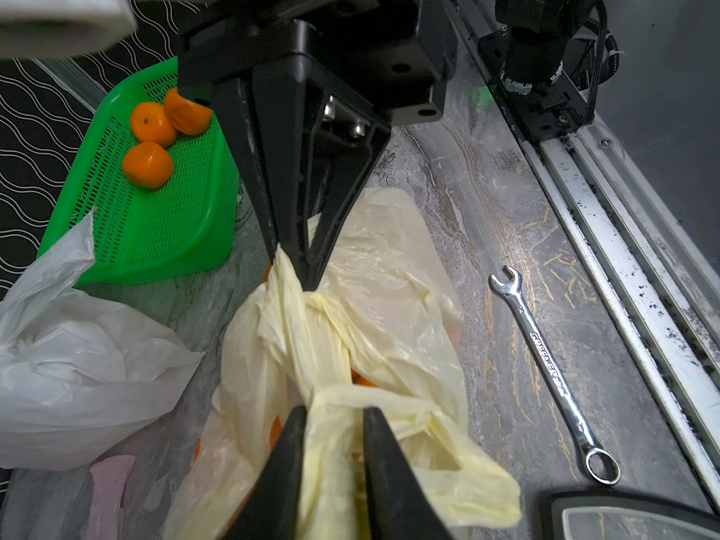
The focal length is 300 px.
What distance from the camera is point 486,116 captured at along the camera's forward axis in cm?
40.7

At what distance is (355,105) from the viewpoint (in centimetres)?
12.0

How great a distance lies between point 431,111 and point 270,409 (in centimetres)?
13.1

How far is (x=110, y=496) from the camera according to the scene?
1.102ft

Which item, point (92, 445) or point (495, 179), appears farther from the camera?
point (495, 179)

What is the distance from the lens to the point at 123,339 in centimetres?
29.5

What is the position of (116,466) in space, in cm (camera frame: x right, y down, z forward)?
(-28.6, 21.5, 34.6)

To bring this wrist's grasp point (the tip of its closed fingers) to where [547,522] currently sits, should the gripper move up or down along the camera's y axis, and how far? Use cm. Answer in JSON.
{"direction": "down", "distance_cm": 13.4}

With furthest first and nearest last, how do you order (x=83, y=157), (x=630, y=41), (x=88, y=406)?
(x=83, y=157) > (x=630, y=41) > (x=88, y=406)

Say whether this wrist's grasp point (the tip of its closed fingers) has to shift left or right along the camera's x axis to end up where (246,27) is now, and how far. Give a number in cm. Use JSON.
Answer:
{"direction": "left", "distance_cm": 3.5}

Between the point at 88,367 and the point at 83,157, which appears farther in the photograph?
the point at 83,157

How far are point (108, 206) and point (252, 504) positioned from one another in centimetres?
57.5

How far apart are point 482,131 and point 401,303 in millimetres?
350

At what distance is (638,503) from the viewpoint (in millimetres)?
241

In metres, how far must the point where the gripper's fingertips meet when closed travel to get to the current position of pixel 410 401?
0.026

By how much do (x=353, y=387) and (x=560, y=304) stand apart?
284mm

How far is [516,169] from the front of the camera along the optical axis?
0.369 metres

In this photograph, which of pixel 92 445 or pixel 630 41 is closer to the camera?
pixel 92 445

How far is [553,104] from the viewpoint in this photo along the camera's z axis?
14.51 inches

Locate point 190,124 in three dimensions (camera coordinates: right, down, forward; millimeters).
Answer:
(-303, -243, 510)

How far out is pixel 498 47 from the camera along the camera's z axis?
43.3 centimetres

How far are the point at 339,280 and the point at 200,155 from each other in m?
0.508

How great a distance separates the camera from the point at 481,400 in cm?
29.4

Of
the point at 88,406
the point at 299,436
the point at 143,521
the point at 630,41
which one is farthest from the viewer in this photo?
the point at 630,41

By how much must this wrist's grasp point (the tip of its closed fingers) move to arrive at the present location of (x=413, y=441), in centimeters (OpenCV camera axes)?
(2.4, 0.9, 1.1)

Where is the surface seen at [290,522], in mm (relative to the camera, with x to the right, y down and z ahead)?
(-15, 49, 64)

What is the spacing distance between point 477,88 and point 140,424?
55.8 cm
